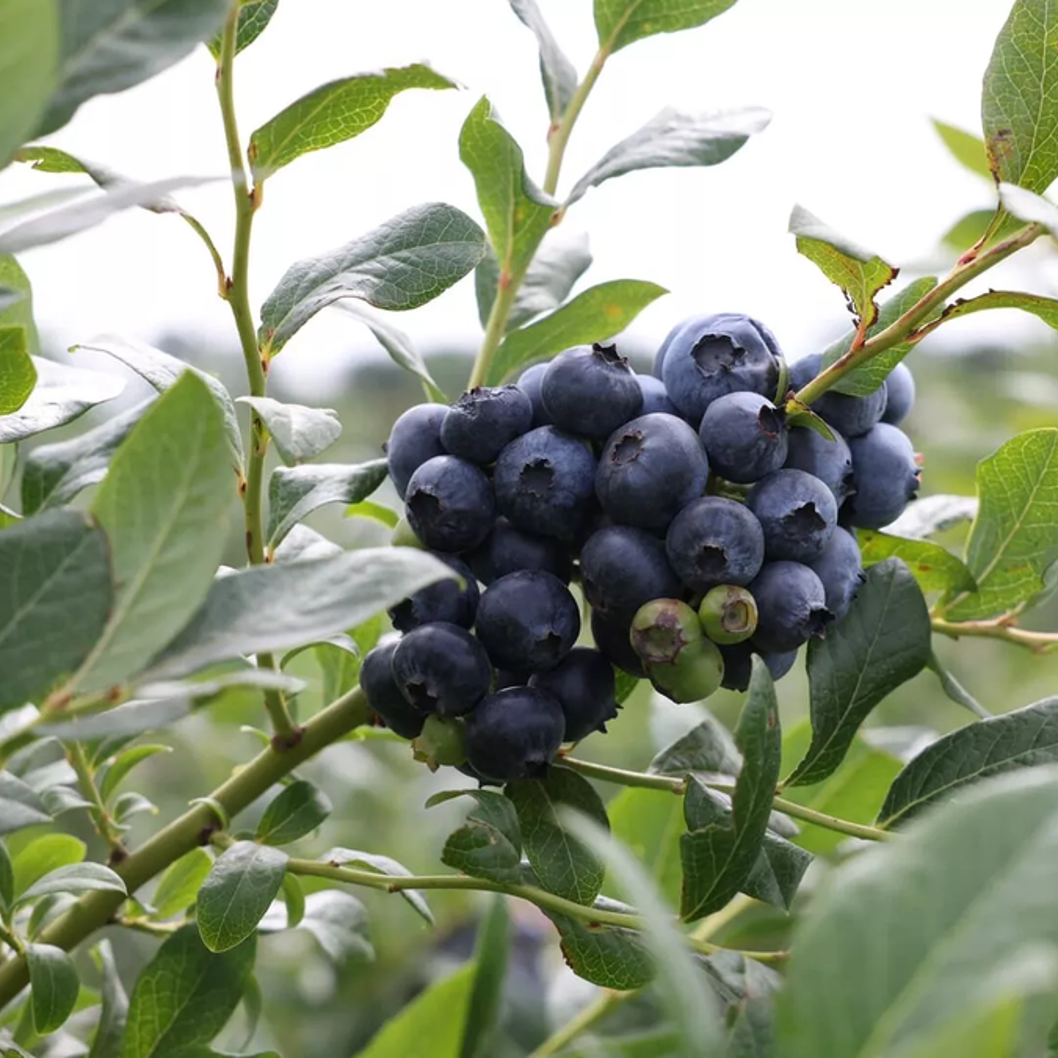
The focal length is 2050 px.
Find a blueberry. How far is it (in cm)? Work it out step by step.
Position in the image: (717, 362)
Endpoints: (655, 373), (778, 347)
Size in pixels = sqrt((778 - 655)^2 + (373 - 347)^2) = 126 px
Physical size: about 1.6 cm
Depth = focal length * physical size / size in pixels = 2050 * 1.6 / 126 = 26.0 cm
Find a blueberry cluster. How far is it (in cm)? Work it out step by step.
Position in the image: (632, 536)
Endpoints: (361, 676), (914, 386)
Size in pixels = sqrt((914 - 361)^2 + (676 - 386)^2) = 624 px
Physical size: about 7.9 cm
Depth = focal length * physical size / size in pixels = 2050 * 7.9 / 624 = 26.0 cm
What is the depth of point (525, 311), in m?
0.301
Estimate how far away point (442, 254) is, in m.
0.276
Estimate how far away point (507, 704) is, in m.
0.254
